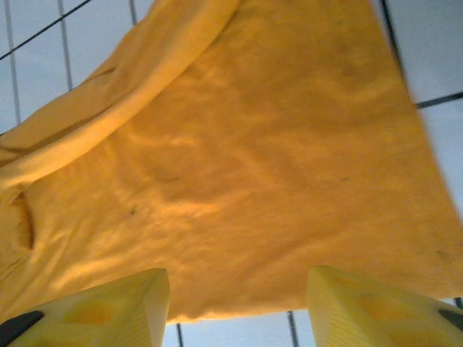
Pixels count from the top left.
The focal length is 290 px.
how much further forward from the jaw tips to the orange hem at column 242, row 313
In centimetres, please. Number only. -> 7.9
